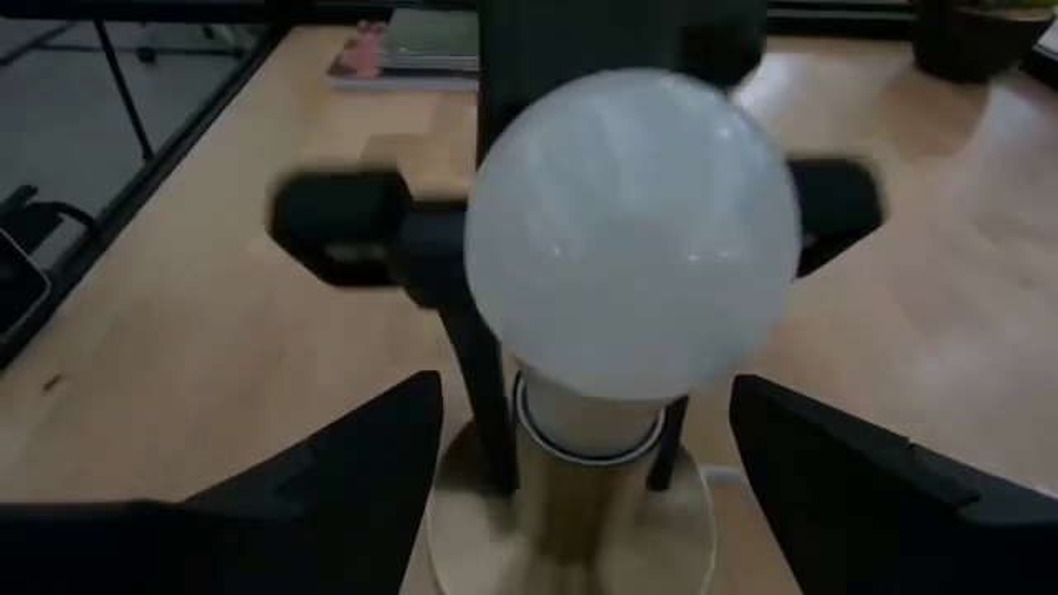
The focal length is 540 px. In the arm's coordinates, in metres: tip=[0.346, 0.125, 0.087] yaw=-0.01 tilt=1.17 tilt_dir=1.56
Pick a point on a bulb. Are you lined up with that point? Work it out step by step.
Bulb: pixel (629, 233)
Spot straight below the gripper: (576, 469)
Gap right in the image ≈ 0.003 m
Gap up in the image ≈ 0.000 m
Image right, in the arm's axes = (cos(yaw), sin(yaw)) = (cos(-0.01), sin(-0.01)) = (1.000, -0.010)
Image up, in the arm's axes = (-sin(yaw), cos(yaw)) = (0.010, 1.000)
Move = gap right × image right + gap up × image up = 0.003 × (1.000, -0.010) + 0.000 × (0.010, 1.000) = (0.003, 0.000) m
Goal = tip + move = (0.346, 0.125) + (0.003, 0.000) = (0.349, 0.125) m
Distance to move = √(0.003² + 0.000²) = 0.003 m
Lined up (within 0.02 m)? 0.003 < 0.02, so yes
